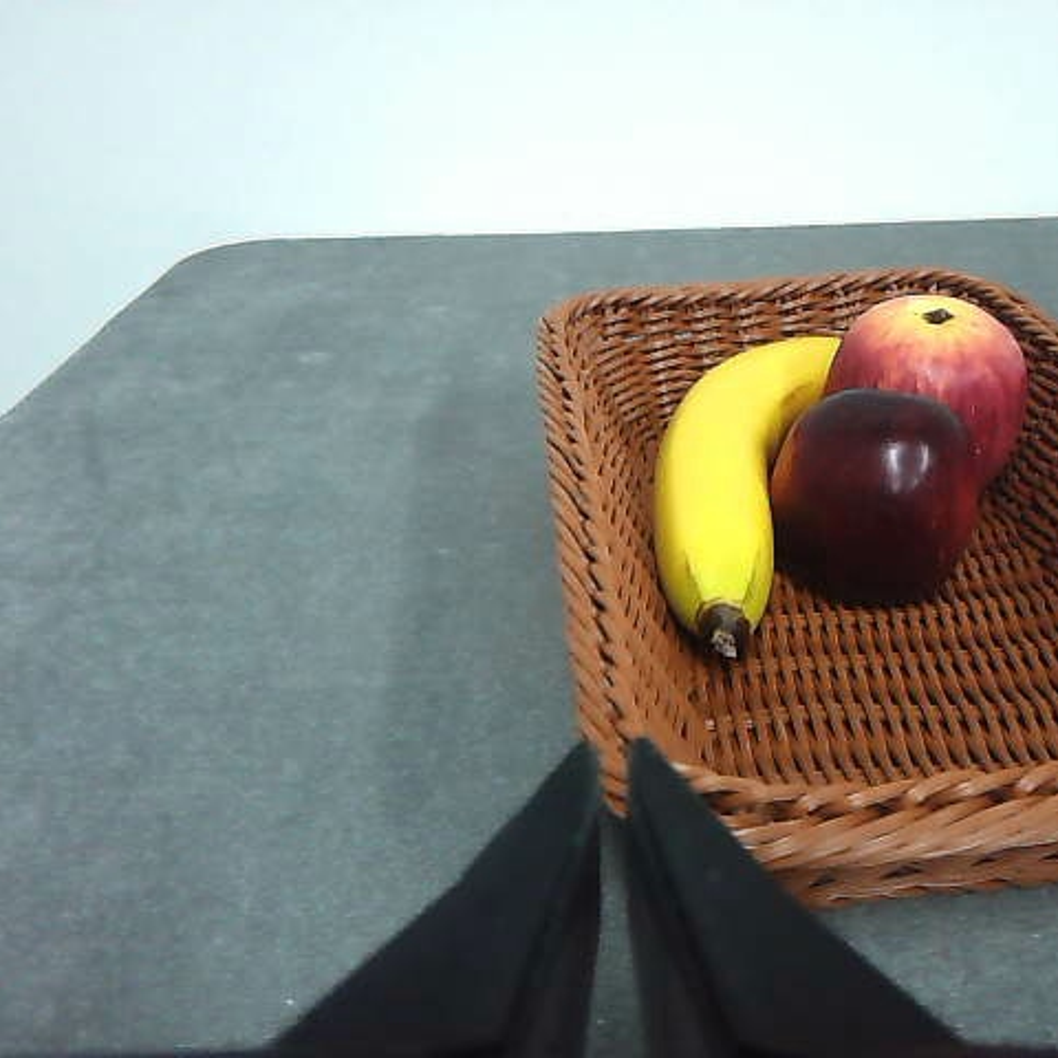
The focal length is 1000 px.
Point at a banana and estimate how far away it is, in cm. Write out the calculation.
Location: (721, 483)
Edge pixels: (657, 462), (767, 493)
Apparent size = sqrt((767 - 657)^2 + (493 - 462)^2) = 114 px
True size ≈ 3.9 cm
Distance = focal length * true size / apparent size = 1000 * 3.9 / 114 = 34.2 cm
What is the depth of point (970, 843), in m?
0.187
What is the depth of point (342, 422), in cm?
47.7
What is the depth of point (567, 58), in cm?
66.2
